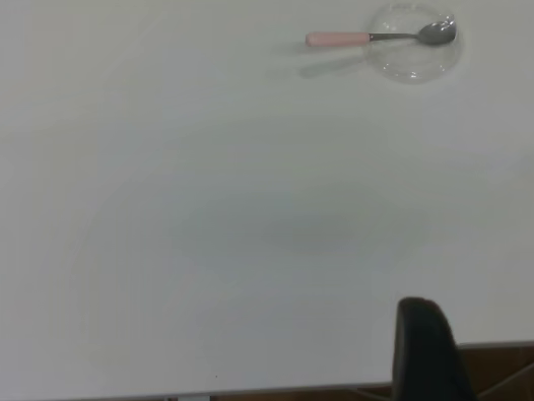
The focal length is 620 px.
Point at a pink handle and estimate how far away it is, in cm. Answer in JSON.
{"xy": [316, 40], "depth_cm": 56.0}
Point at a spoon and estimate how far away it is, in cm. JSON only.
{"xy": [438, 32], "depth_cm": 57.1}
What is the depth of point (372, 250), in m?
0.49
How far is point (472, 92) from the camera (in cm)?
54.5
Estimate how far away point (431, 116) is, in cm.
53.6
